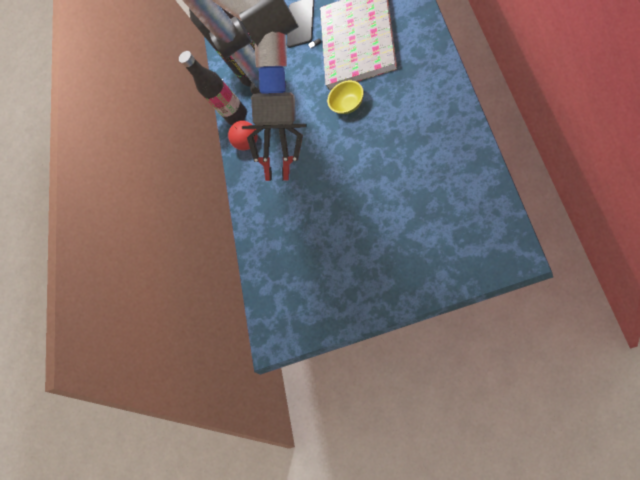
the bowl at x=345, y=97 camera range (metres): 1.42
the spot at pixel x=328, y=61 camera range (metres): 1.46
the bottle at x=214, y=90 camera range (metres): 1.42
the book at x=357, y=40 camera range (metres): 1.45
the spot at pixel x=245, y=23 camera range (metres): 0.93
the spot at pixel x=462, y=30 camera range (metres): 2.30
